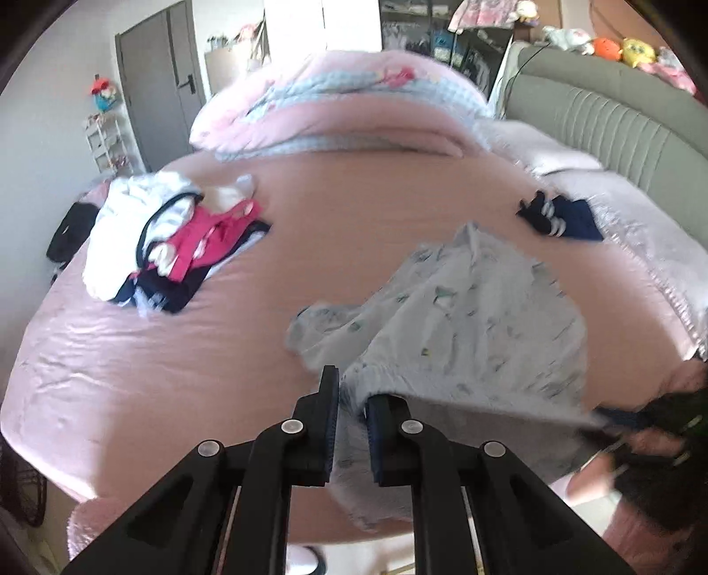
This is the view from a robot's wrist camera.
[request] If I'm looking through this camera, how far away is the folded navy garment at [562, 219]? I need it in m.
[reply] Approximately 0.368 m.
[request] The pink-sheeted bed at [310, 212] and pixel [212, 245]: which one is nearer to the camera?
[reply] That would be pixel [212, 245].
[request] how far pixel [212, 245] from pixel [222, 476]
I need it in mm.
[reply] Straight line: 350 mm.
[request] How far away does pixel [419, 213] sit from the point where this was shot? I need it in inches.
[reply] It's about 16.4 in away.
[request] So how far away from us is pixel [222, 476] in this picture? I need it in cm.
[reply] Close to 5.5 cm.
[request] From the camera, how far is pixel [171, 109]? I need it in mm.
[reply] Pixel [171, 109] sits about 1508 mm away.
